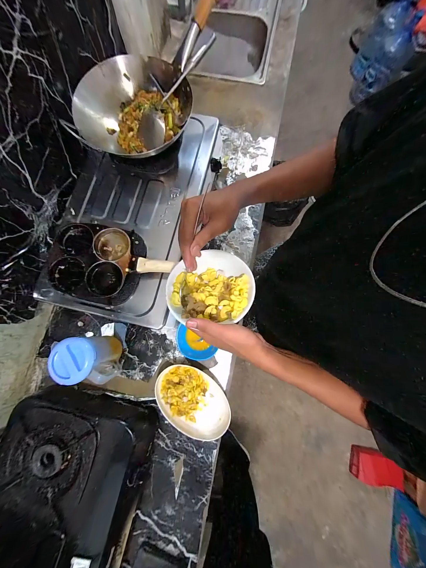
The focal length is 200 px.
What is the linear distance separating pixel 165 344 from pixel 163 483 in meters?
0.38

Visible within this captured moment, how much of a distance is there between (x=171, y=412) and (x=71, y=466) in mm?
253

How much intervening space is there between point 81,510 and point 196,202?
0.73 m

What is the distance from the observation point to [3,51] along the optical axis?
1.314ft

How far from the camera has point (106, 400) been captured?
581mm

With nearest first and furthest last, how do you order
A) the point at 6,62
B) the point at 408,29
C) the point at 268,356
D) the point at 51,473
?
the point at 268,356 → the point at 6,62 → the point at 51,473 → the point at 408,29

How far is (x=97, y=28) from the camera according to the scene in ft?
1.95

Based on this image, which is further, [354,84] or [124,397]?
[354,84]

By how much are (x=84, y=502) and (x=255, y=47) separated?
1.88 meters

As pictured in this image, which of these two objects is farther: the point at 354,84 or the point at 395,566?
the point at 354,84

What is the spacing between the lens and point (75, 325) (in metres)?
0.65

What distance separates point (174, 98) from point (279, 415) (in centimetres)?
174.9

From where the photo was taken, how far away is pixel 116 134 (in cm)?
59.6

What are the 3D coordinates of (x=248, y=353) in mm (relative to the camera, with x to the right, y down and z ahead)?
(55, 106, 302)

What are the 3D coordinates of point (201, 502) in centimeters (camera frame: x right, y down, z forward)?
(-3.1, 61.8, 55.7)

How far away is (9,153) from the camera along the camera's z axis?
45.1 cm

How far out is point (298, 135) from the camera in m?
1.72

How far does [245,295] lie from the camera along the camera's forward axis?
0.34 m

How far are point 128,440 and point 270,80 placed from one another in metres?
1.37

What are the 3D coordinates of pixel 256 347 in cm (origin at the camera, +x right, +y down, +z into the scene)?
(6.6, 9.8, 30.2)

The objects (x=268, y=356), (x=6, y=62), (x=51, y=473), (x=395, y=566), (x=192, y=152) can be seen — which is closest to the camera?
(x=268, y=356)

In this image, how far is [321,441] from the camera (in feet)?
4.42

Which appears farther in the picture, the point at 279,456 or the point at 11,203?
the point at 279,456
